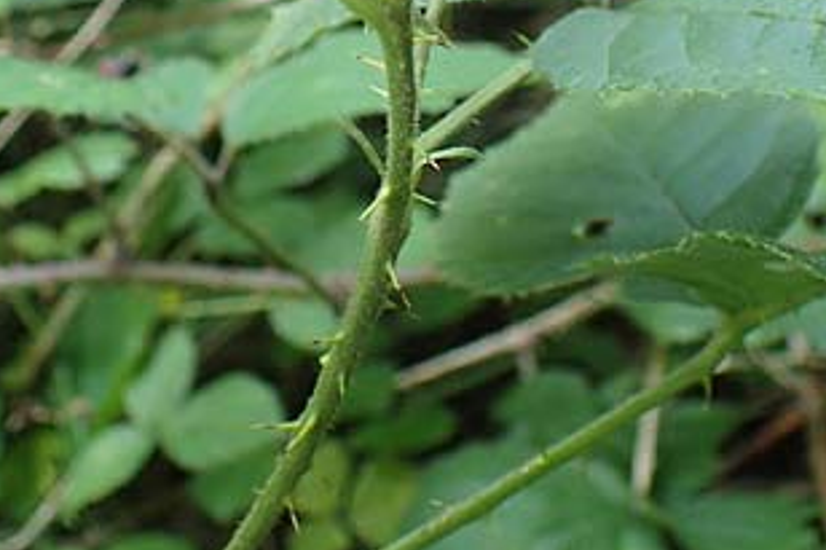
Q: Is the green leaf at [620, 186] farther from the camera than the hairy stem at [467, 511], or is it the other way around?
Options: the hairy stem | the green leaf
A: the green leaf
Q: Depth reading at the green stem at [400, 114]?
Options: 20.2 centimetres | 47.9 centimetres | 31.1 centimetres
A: 20.2 centimetres
